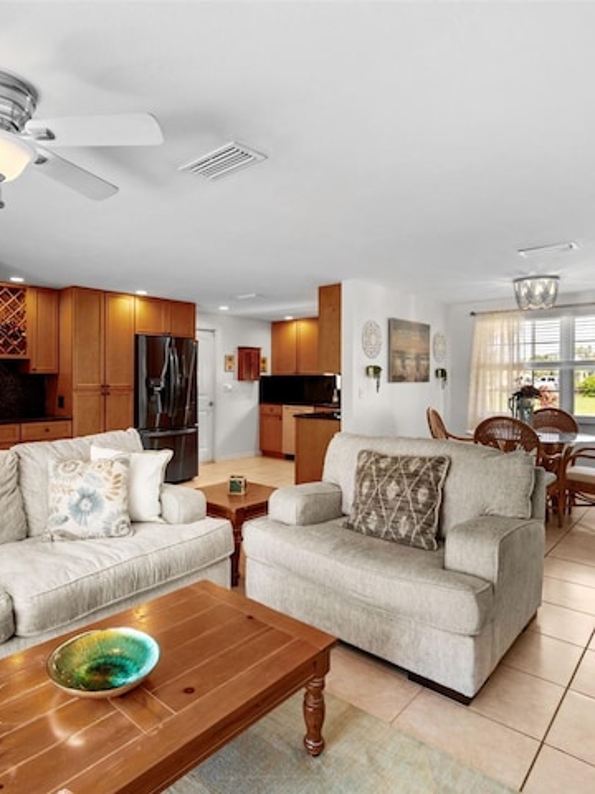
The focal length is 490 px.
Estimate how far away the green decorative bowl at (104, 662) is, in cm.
139.1
